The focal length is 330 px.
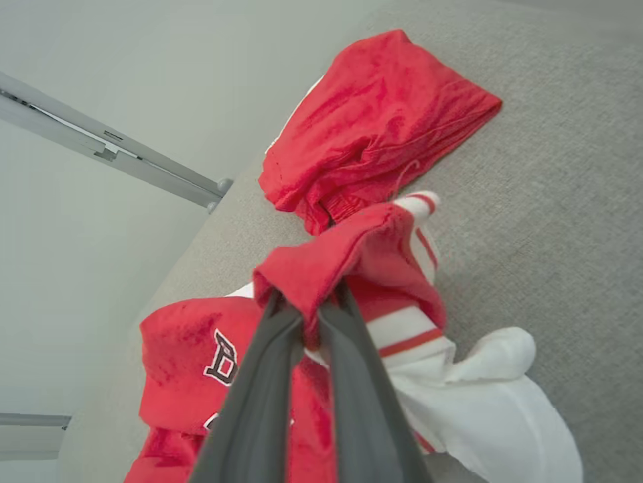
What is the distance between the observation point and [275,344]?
0.071 meters

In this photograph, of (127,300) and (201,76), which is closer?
(201,76)

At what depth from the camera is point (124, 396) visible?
1.414ft

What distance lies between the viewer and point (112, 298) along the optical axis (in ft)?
2.720

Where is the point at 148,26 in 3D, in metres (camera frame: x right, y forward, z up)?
(-0.299, 0.537, 0.373)

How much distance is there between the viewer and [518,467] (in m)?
0.099

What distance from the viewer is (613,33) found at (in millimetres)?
189

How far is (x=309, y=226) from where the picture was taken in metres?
0.265

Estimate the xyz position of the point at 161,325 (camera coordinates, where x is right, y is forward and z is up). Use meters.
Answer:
(-0.110, 0.220, -0.058)

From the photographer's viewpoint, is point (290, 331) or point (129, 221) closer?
point (290, 331)

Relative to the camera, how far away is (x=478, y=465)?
4.03 inches

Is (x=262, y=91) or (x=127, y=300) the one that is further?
(x=127, y=300)

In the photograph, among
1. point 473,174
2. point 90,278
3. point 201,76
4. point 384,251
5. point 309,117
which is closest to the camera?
point 384,251

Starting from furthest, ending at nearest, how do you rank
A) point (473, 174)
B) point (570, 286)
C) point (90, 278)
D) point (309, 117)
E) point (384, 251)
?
point (90, 278), point (309, 117), point (473, 174), point (570, 286), point (384, 251)

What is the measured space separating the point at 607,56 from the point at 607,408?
179 millimetres

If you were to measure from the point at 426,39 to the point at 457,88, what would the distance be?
0.354 ft

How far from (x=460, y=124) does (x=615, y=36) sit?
0.311 ft

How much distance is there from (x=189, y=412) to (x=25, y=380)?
1.010 meters

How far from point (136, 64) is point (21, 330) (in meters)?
0.730

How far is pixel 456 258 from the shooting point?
0.196 m

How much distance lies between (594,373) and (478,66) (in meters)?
0.201

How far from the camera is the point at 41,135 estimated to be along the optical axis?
1.808ft

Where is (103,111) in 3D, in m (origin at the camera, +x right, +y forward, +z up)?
(-0.413, 0.586, 0.248)
